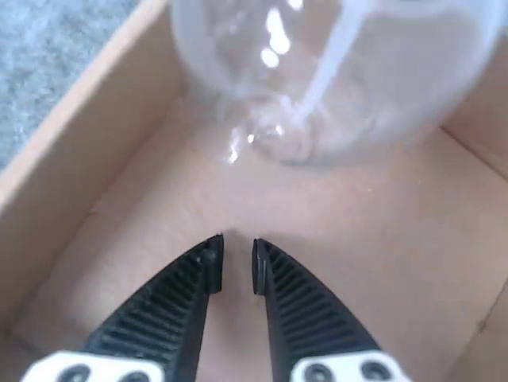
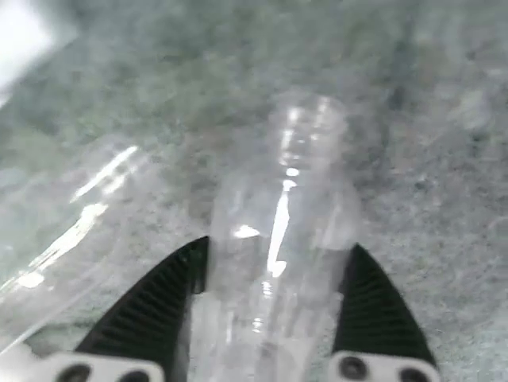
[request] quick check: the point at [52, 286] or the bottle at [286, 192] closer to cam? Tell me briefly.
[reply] That's the bottle at [286, 192].
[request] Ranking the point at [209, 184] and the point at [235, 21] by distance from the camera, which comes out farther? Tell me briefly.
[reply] the point at [209, 184]
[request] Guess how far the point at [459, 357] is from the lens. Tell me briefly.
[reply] About 174 mm.
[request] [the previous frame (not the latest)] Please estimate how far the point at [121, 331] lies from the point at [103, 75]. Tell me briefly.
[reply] Approximately 77 mm.
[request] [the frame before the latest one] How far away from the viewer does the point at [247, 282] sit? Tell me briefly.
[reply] It's roughly 155 mm from the lens.
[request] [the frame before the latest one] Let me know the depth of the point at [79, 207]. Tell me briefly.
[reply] I'd say 144 mm.
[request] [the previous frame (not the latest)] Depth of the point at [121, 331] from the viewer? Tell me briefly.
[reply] I'd estimate 84 mm.
